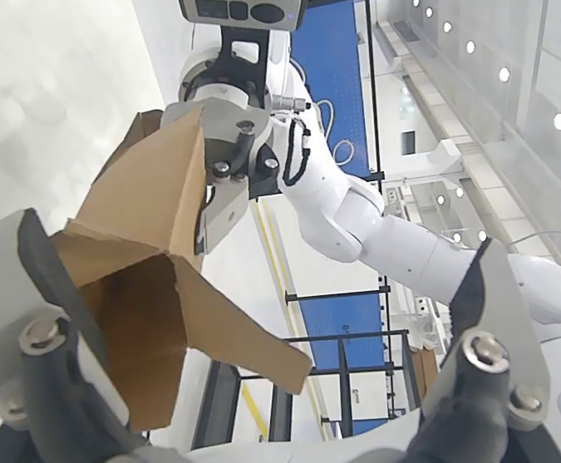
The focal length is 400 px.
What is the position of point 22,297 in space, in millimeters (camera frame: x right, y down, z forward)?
(-55, 14, 83)

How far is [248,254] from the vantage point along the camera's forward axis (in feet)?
10.630

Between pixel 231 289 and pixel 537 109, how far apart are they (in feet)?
14.283

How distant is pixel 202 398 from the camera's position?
2.090 meters

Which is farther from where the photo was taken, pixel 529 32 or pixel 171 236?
pixel 529 32

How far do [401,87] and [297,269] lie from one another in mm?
3865

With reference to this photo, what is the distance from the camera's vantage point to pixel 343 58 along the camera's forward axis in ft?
9.108

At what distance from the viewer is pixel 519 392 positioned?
0.257 ft

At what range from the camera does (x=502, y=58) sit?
201.23 inches

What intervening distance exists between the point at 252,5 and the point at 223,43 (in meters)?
0.077

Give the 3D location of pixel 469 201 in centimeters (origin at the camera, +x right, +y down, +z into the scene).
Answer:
(274.1, -43.3, 574.2)

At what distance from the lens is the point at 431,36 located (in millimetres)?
6622

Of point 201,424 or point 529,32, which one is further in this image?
point 529,32

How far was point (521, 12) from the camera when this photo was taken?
14.991 ft

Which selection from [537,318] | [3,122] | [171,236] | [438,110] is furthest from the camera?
[438,110]

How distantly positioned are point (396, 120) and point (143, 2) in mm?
5000

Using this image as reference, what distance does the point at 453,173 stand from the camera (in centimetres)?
590.8
